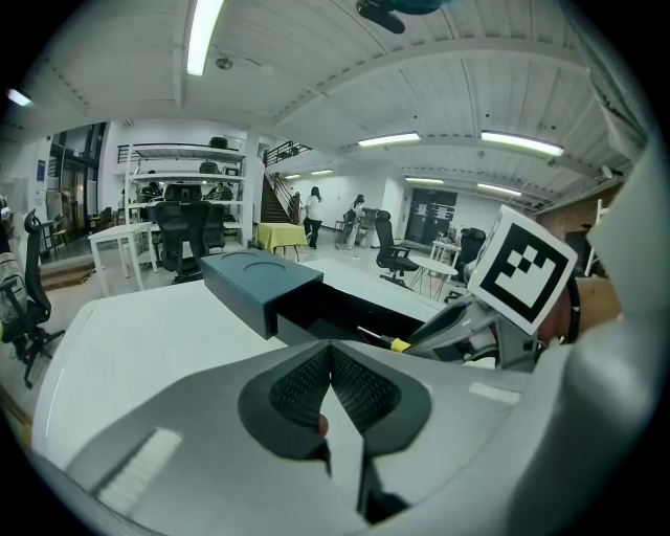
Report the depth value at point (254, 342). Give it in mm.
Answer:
It's 220 mm away.
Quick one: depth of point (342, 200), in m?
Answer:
Looks like 5.452 m.
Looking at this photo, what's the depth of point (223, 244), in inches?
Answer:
78.0 in.
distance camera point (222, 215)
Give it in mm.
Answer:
Estimated at 1827 mm.
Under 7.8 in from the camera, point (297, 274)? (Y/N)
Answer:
N.
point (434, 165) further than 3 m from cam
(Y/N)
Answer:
Y.
